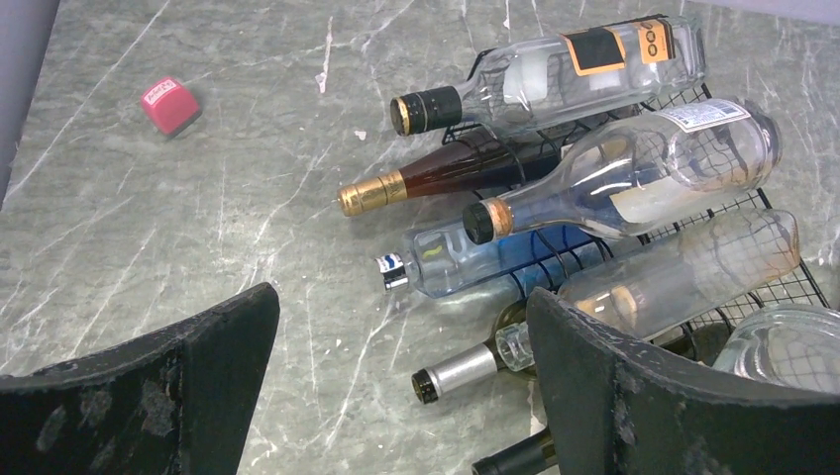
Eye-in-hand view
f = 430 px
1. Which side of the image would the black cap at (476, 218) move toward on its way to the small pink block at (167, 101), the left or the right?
Left
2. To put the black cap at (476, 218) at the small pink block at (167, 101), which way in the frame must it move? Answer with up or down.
Up
